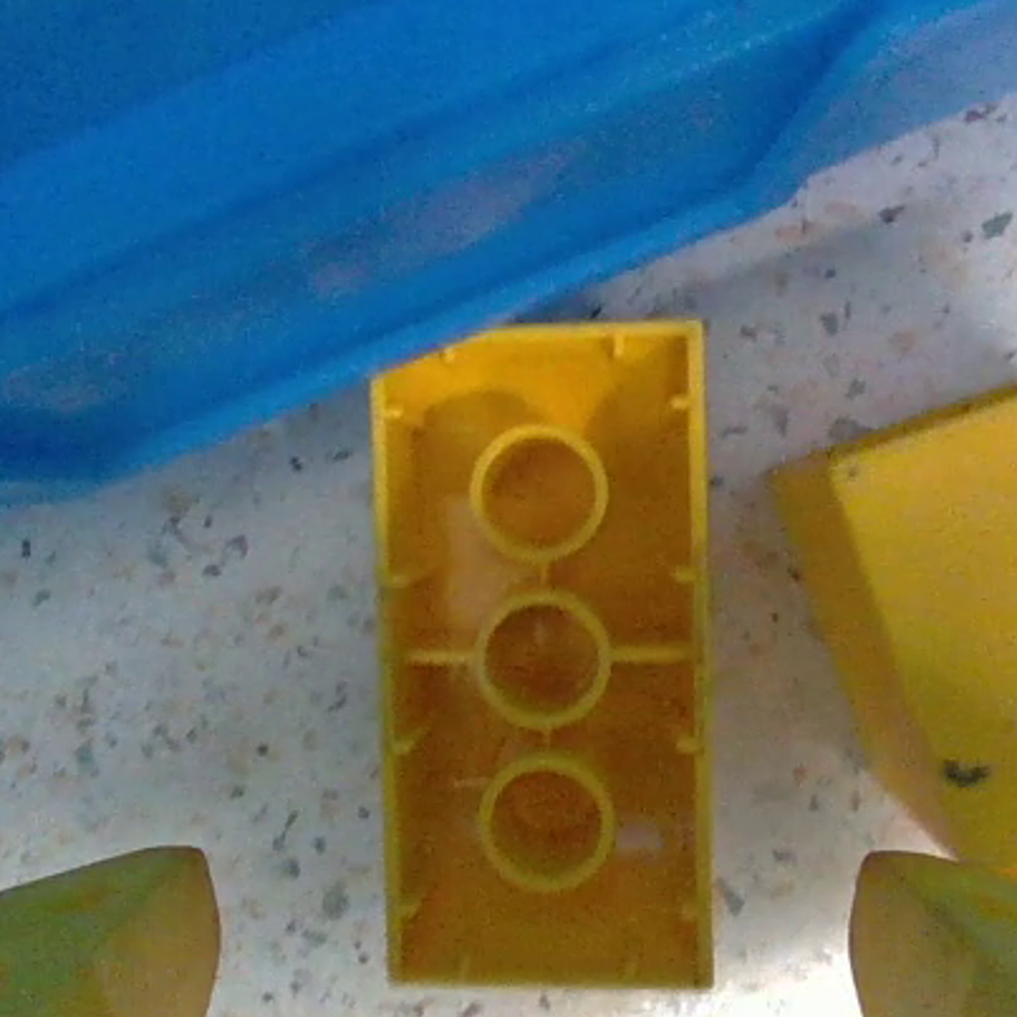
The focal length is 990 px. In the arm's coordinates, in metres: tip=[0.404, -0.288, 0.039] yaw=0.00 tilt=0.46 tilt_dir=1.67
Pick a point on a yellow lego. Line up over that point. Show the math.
Yellow lego: at (541, 697)
Spot straight below the gripper: (530, 888)
Error right in the image ≈ 0.001 m
Error up in the image ≈ 0.019 m
Image right, in the arm's axes = (cos(yaw), sin(yaw)) = (cos(0.00), sin(0.00)) = (1.000, 0.000)
Image up, in the arm's axes = (-sin(yaw), cos(yaw)) = (0.000, 1.000)
Move = error right · image right + error up · image up = 0.001 · (1.000, 0.000) + 0.019 · (0.000, 1.000) = (0.001, 0.019) m
Goal = tip + move = (0.404, -0.288) + (0.001, 0.019) = (0.405, -0.269) m
Distance to move = √(0.001² + 0.019²) = 0.019 m
Lined up to begin with (within 0.02 m)? 0.019 < 0.02, so yes
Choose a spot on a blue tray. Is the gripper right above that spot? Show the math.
Blue tray: at (213, 243)
Spot straight below the gripper: (530, 888)
Error right in the image ≈ -0.018 m
Error up in the image ≈ 0.054 m
Image right, in the arm's axes = (cos(yaw), sin(yaw)) = (cos(0.00), sin(0.00)) = (1.000, 0.000)
Image up, in the arm's axes = (-sin(yaw), cos(yaw)) = (0.000, 1.000)
Move = error right · image right + error up · image up = -0.018 · (1.000, 0.000) + 0.054 · (0.000, 1.000) = (-0.018, 0.054) m
Goal = tip + move = (0.404, -0.288) + (-0.018, 0.054) = (0.386, -0.234) m
Distance to move = √((-0.018)² + 0.054²) = 0.057 m
Lined up (within 0.02 m)? 0.057 ≥ 0.02, so no
